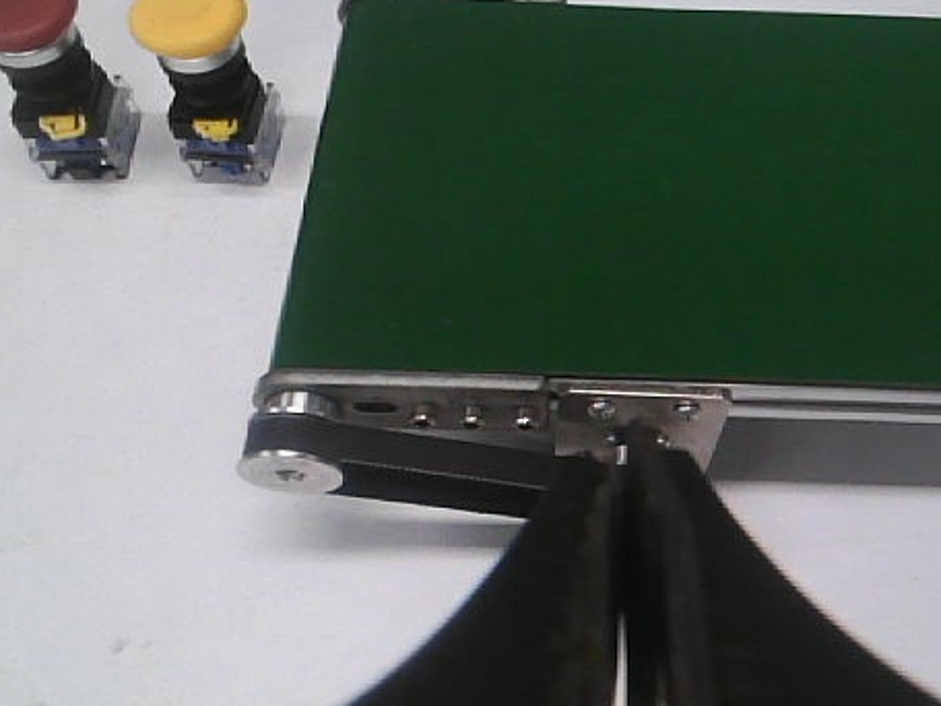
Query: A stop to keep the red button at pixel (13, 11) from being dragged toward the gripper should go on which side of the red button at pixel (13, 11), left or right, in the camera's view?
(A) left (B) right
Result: B
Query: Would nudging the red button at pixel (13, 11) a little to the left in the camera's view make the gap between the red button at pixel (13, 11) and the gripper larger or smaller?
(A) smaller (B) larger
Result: B
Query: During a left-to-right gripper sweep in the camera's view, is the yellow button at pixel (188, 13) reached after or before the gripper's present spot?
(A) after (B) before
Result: B
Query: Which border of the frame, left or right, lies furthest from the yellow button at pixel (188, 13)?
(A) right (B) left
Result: A
